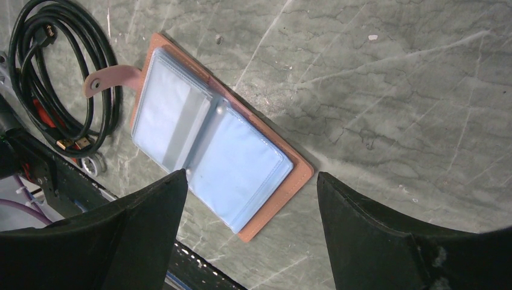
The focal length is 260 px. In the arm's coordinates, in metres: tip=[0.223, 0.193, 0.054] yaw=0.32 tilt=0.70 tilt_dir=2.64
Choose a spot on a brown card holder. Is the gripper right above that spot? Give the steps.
Brown card holder: pixel (303, 171)
Going straight down, the gripper lands at: (278, 154)
Gap right in the image ≈ 0.016 m
Gap up in the image ≈ -0.013 m
Image right, in the arm's axes = (cos(yaw), sin(yaw)) = (cos(0.32), sin(0.32)) = (0.949, 0.315)
Image up, in the arm's axes = (-sin(yaw), cos(yaw)) = (-0.315, 0.949)
Move = gap right · image right + gap up · image up = 0.016 · (0.949, 0.315) + (-0.013) · (-0.315, 0.949) = (0.019, -0.007) m
New position = tip + move = (0.223, 0.193) + (0.019, -0.007) = (0.242, 0.186) m
Distance to move = √(0.019² + (-0.007)²) = 0.02025 m
Lined up (within 0.02 m)? 0.02025 ≥ 0.02, so no
